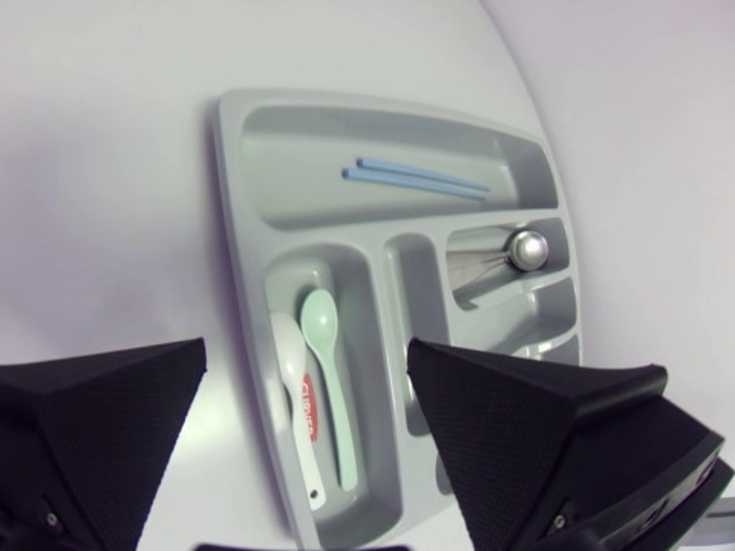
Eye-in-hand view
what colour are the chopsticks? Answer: they're blue.
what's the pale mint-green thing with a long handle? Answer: it's a spoon.
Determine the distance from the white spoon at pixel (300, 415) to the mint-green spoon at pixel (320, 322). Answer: around 5.6 cm
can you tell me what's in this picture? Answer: a grey cutlery tray on a white surface holds a pair of chopsticks, a couple of spoons and a metal utensil, with black gripper fingers at the bottom of the view.
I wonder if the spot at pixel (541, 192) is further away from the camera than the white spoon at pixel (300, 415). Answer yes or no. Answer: yes
